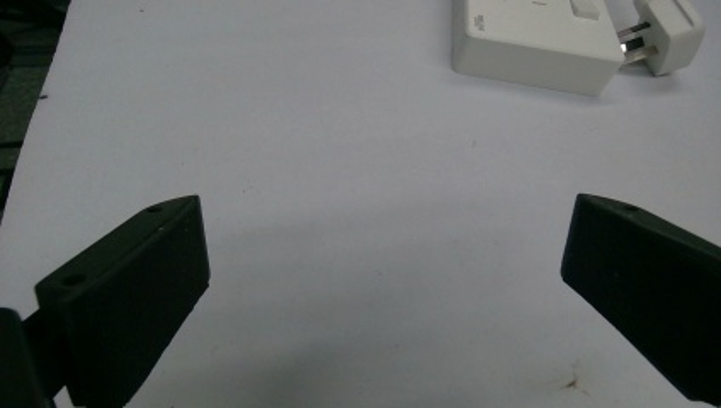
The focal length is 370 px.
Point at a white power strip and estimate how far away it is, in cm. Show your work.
Location: (541, 43)
Endpoints: (453, 47), (698, 47)
Apparent span = 698 - 453 = 245 px
True span ≈ 13.5 cm
Distance = focal length * true span / apparent span = 370 * 13.5 / 245 = 20.4 cm
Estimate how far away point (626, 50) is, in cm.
22.9
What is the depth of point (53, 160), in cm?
16.0
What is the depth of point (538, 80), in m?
0.208
